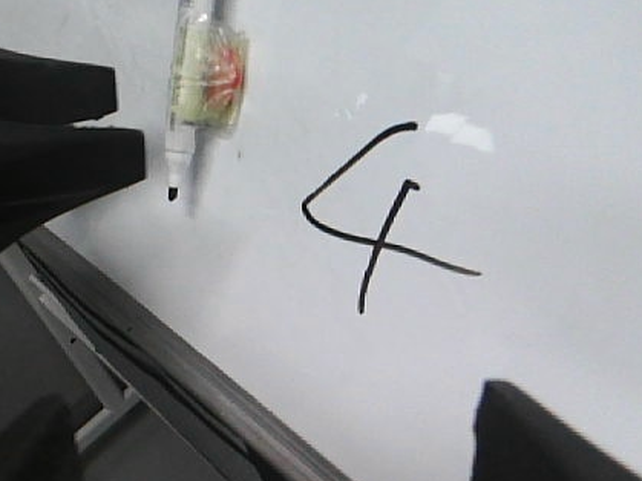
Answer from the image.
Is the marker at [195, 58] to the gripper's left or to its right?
left
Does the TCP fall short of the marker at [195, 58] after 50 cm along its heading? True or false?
false
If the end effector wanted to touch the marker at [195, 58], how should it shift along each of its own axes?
left 3.4 cm / up 2.8 cm / forward 25.2 cm
